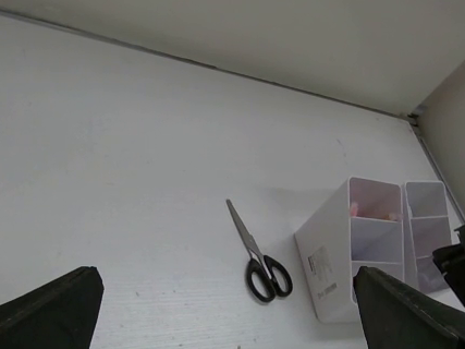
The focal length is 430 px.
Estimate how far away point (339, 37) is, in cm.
76.8
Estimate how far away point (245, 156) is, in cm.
66.7
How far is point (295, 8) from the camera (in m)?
0.699
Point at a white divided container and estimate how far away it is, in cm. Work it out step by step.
Pixel: (337, 243)
Endpoints: (300, 250), (403, 250)
Size in pixels = 403 - 300 = 103 px
Physical size ≈ 13.9 cm
Depth = focal length × physical size / size in pixels = 430 × 13.9 / 103 = 58.0 cm
